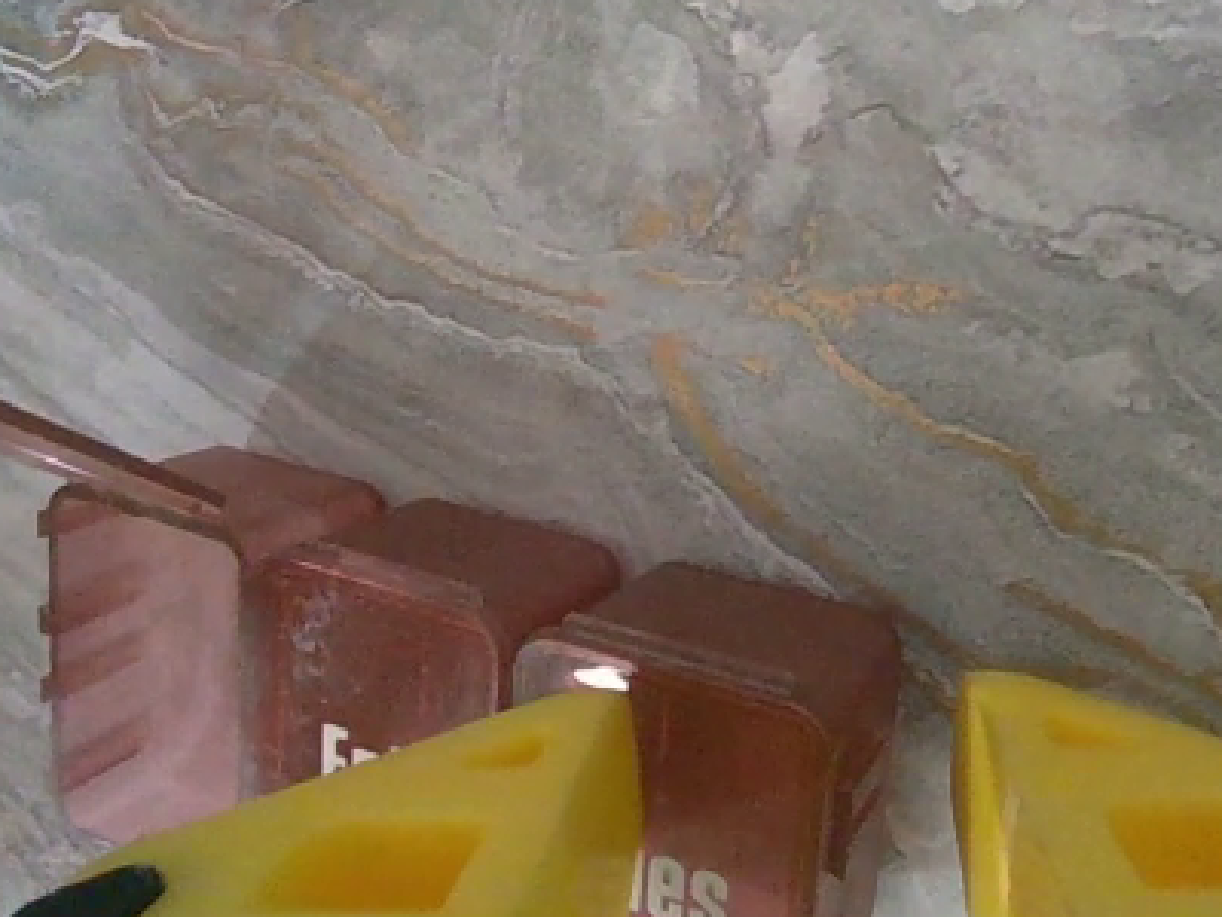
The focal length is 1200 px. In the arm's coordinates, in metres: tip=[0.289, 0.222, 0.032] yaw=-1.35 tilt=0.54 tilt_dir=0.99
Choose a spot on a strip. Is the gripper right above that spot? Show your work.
Strip: at (413, 652)
Where the gripper would land: (796, 737)
Offset right in the picture ~ -0.034 m
Offset up in the picture ~ 0.003 m
Picture right, in the arm's axes = (cos(yaw), sin(yaw)) = (cos(-1.35), sin(-1.35)) = (0.219, -0.976)
Picture up, in the arm's axes = (-sin(yaw), cos(yaw)) = (0.976, 0.219)
Move = offset right * picture right + offset up * picture up = -0.034 * (0.219, -0.976) + 0.003 * (0.976, 0.219) = (-0.005, 0.034) m
New position = tip + move = (0.289, 0.222) + (-0.005, 0.034) = (0.284, 0.256) m
Distance to move = sqrt((-0.005)**2 + 0.034**2) = 0.034 m
Lined up (within 0.02 m)? 0.034 >= 0.02, so no
